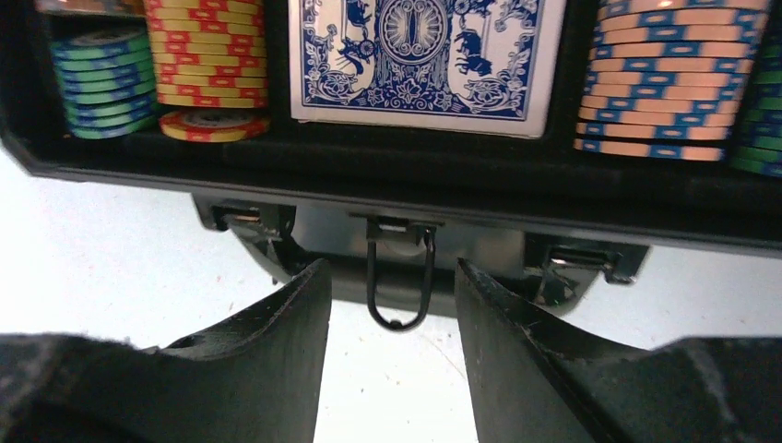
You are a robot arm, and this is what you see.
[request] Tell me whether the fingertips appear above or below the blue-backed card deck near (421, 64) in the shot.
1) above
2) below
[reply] 2
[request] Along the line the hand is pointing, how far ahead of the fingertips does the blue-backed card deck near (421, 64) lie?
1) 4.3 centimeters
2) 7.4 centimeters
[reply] 1
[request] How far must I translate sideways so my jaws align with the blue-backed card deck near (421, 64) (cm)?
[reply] 1.0 centimeters to the right
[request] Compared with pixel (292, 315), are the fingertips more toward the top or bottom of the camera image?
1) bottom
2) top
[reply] 2
